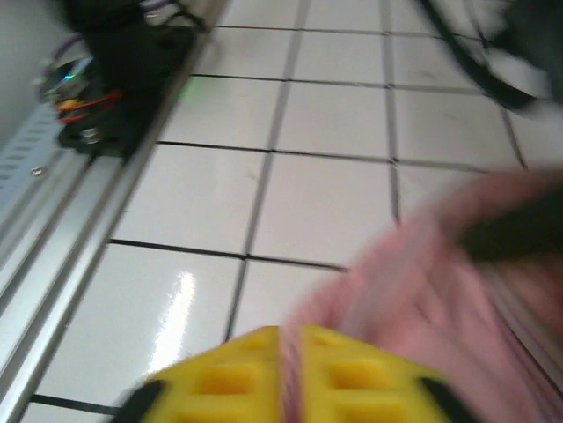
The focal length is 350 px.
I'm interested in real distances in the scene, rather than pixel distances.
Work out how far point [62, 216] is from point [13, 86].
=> ~205 mm
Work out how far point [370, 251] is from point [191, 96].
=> ~231 mm
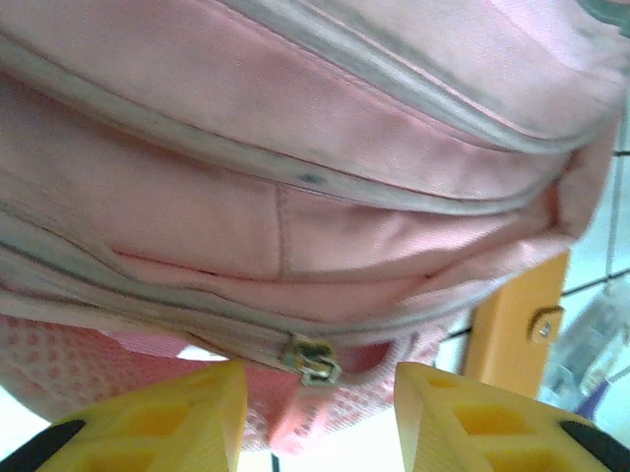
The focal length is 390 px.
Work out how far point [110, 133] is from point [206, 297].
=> ~44 mm
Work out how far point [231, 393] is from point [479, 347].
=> ~185 mm
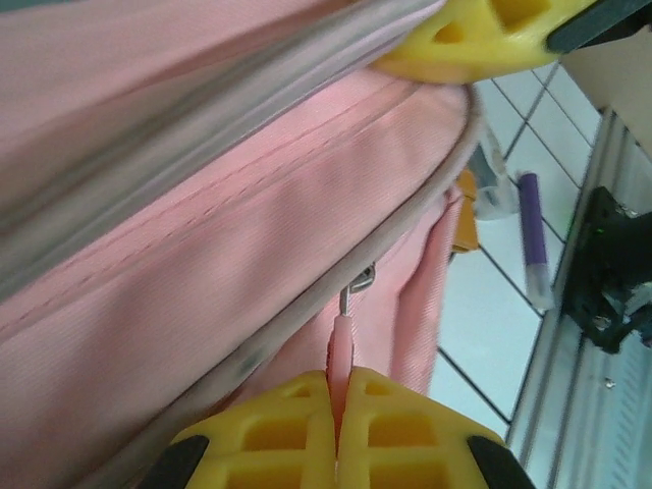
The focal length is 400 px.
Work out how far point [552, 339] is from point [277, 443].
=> ~319 mm
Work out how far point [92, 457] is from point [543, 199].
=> ~420 mm
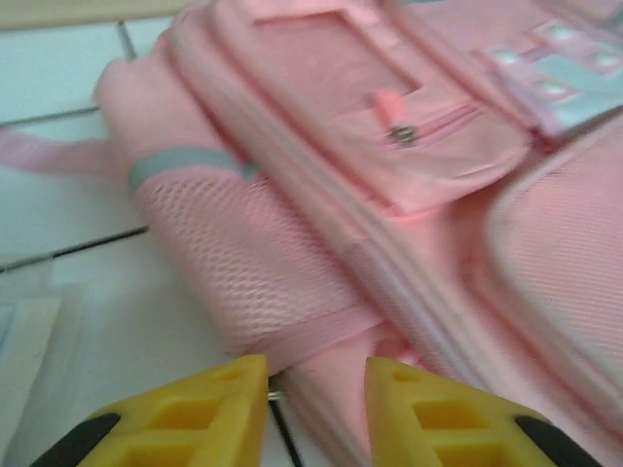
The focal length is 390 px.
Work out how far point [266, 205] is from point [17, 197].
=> ~146 mm
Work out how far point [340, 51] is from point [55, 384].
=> ~201 mm
